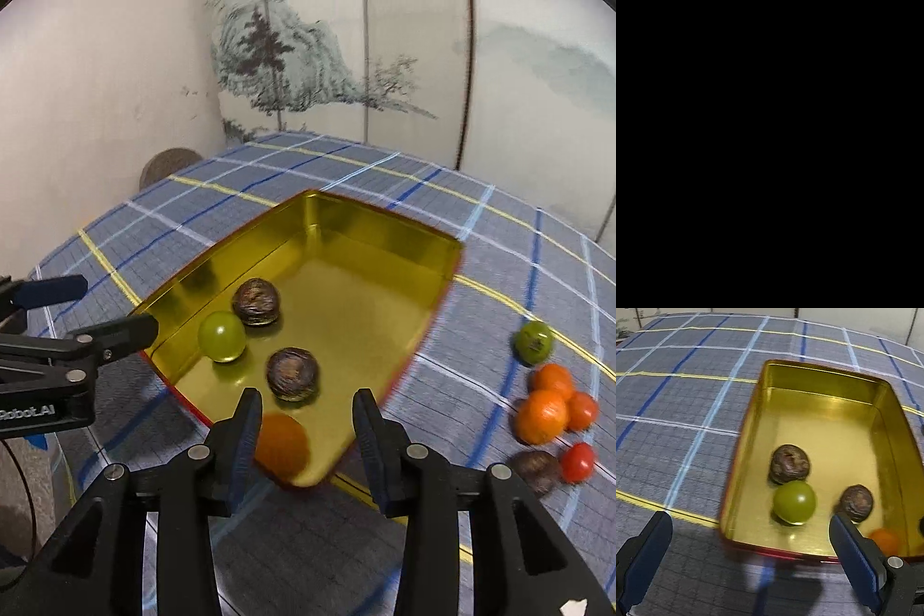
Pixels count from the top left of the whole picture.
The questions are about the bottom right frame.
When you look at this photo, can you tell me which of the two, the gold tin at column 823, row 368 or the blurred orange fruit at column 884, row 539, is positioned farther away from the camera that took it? gold tin
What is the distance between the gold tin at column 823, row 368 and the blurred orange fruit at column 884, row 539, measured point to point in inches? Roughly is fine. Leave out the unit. 9
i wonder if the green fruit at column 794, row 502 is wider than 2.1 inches No.
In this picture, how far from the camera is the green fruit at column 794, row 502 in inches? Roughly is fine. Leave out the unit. 7
